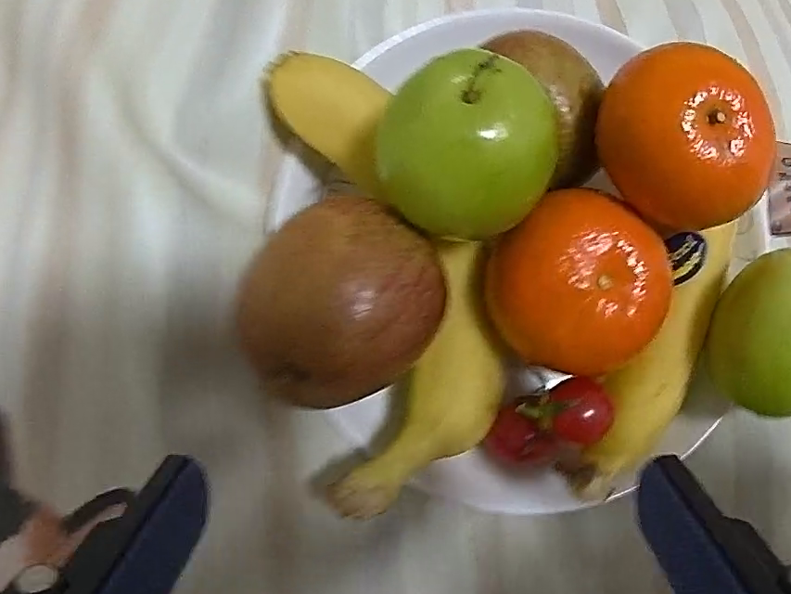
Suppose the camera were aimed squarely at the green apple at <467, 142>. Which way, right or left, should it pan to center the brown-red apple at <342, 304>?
Left
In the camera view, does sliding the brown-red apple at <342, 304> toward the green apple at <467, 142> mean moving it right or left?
Right
